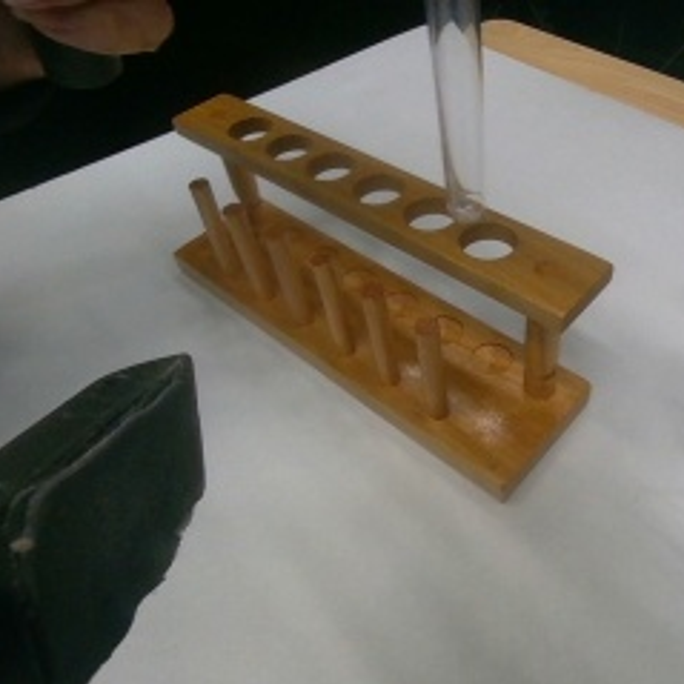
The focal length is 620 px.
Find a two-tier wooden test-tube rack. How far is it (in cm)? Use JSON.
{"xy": [473, 390], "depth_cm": 28.2}
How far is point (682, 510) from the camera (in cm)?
25.5
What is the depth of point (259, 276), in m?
0.319
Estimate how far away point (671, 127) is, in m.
0.447
